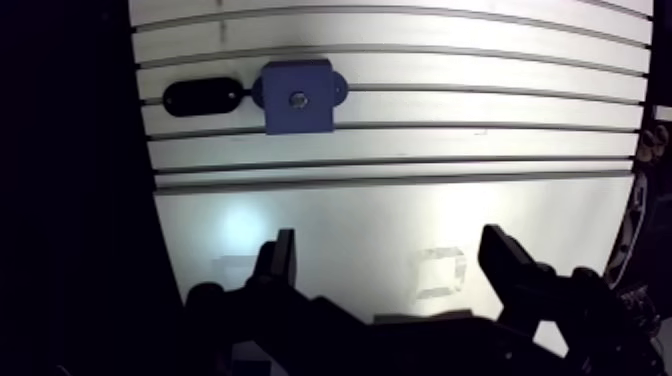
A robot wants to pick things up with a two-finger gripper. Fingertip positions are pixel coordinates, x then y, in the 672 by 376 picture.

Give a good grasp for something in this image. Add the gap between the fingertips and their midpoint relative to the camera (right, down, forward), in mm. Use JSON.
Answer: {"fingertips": [[180, 124], [194, 69]], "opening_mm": 76, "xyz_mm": [-172, -121, 460]}

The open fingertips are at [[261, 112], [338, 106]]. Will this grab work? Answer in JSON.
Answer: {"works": true}

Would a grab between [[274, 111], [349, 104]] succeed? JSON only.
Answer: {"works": false, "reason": "finger_hits_object"}

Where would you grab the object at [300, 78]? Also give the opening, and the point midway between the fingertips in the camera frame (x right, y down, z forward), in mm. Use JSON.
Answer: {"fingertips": [[259, 97], [338, 94]], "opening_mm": 90, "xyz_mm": [-26, -110, 428]}

